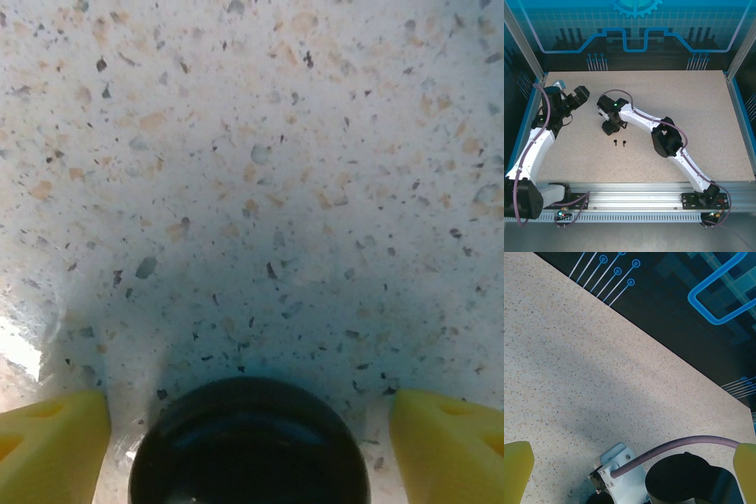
Depth estimate for the round black charging case seen at column 250, row 443, please. Report lengths in millimetres. Number only. Answer: 74
Along the viewing direction, how far away is the spot at pixel column 118, row 232 (millimetres)? Number only. Answer: 86
At what distance from the camera does the spot at pixel column 14, row 86 appear (millimetres)? Number only. Answer: 80
Where along the depth axis is the spot at pixel column 232, row 341, counting from the camera (millimetres)? Number only. Answer: 91
In this photo, does the spot at pixel column 159, row 326 lie less than 40 mm from the point the shot was taken from? Answer yes or no. Answer: no
What's the length of the vector from the round black charging case seen at column 250, row 443 to the spot at pixel column 118, row 232 (millimetres)? Number only. Answer: 49
